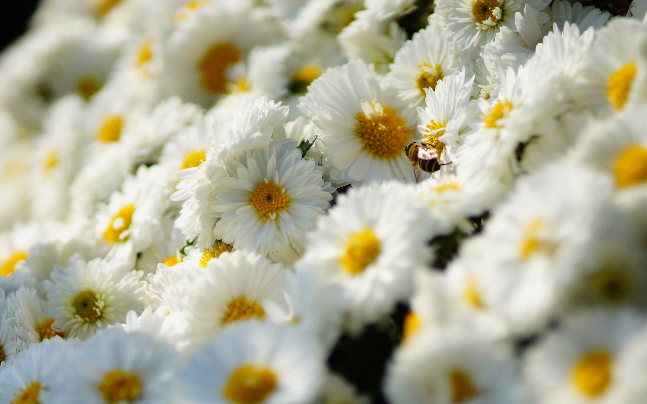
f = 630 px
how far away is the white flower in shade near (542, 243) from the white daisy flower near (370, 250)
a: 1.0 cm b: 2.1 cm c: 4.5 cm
c
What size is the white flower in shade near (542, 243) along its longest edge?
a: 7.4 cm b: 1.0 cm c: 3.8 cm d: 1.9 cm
c
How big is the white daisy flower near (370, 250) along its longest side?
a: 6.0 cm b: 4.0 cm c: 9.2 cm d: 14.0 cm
b
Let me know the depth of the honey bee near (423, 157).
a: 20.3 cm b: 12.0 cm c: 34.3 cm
a
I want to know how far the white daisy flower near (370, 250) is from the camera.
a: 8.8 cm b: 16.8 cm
b
